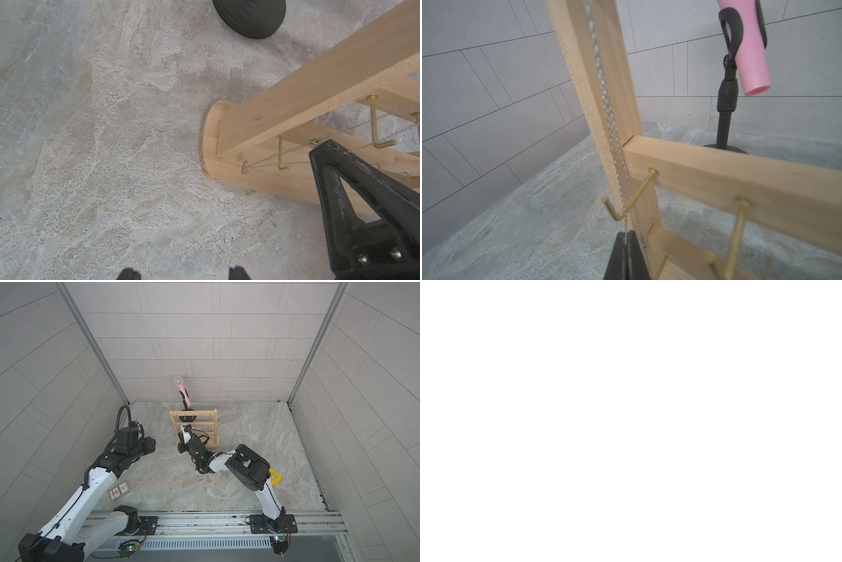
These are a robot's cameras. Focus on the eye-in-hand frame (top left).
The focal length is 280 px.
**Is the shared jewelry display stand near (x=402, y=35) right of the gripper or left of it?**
right

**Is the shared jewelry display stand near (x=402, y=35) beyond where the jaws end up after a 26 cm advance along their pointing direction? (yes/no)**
no

